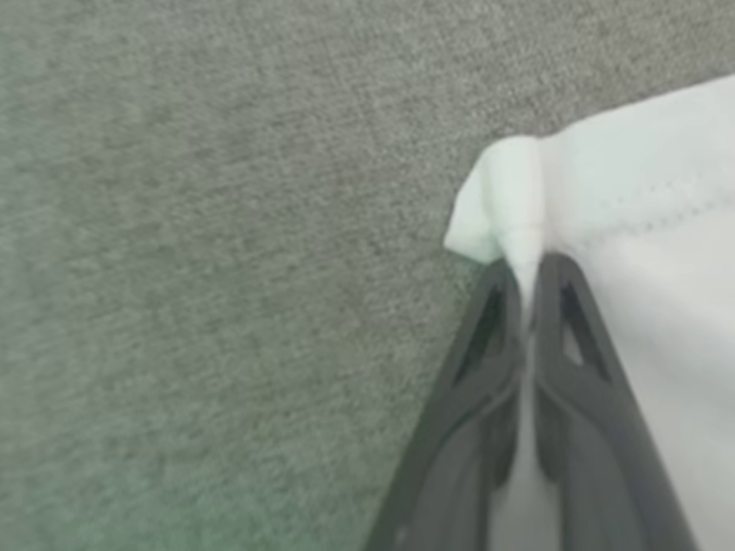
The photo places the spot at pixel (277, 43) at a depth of 98 mm.
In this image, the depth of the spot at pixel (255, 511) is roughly 82 mm.
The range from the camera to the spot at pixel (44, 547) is 84 mm.
